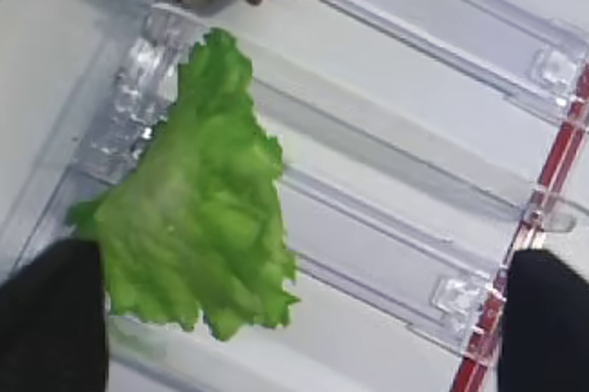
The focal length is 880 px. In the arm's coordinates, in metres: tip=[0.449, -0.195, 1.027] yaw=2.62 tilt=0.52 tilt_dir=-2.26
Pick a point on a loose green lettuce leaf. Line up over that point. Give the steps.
Loose green lettuce leaf: at (194, 207)
Where the gripper would land: (265, 256)
Error right in the picture ≈ -0.021 m
Error up in the picture ≈ 0.014 m
Picture right, in the arm's axes = (cos(yaw), sin(yaw)) = (cos(2.62), sin(2.62)) = (-0.867, 0.498)
Picture up, in the arm's axes = (-sin(yaw), cos(yaw)) = (-0.498, -0.867)
Move = error right · picture right + error up · picture up = -0.021 · (-0.867, 0.498) + 0.014 · (-0.498, -0.867) = (0.011, -0.023) m
Goal = tip + move = (0.449, -0.195) + (0.011, -0.023) = (0.460, -0.218) m
Distance to move = √(0.011² + (-0.023)²) = 0.025 m
Lined up already (within 0.02 m)? 0.025 ≥ 0.02, so no
